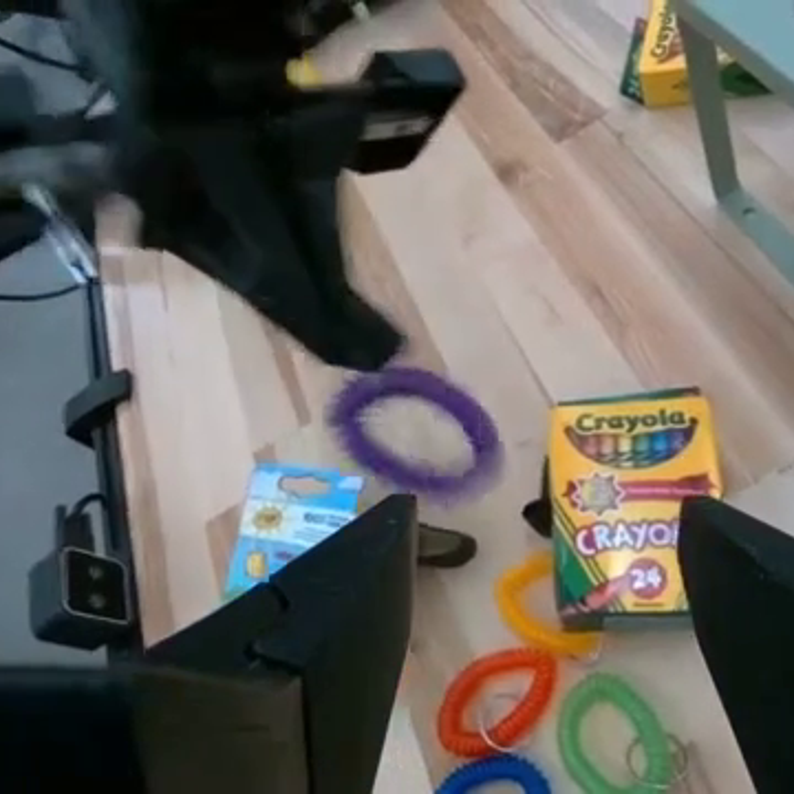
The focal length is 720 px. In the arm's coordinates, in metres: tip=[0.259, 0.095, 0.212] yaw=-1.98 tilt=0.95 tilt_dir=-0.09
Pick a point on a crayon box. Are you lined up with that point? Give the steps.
Crayon box: pixel (625, 508)
Going straight down, the gripper lands at: (728, 706)
Error right in the image: about -0.027 m
Error up in the image: about 0.074 m
Image right, in the arm's axes = (cos(yaw), sin(yaw)) = (cos(-1.98), sin(-1.98)) = (-0.398, -0.917)
Image up, in the arm's axes = (-sin(yaw), cos(yaw)) = (0.917, -0.398)
Move = error right * image right + error up * image up = -0.027 * (-0.398, -0.917) + 0.074 * (0.917, -0.398) = (0.079, -0.005) m
Target = tip + move = (0.259, 0.095) + (0.079, -0.005) = (0.338, 0.090) m
Distance to move = sqrt(0.079^2 + (-0.005)^2) = 0.079 m
Lined up (within 0.02 m)? 0.079 >= 0.02, so no
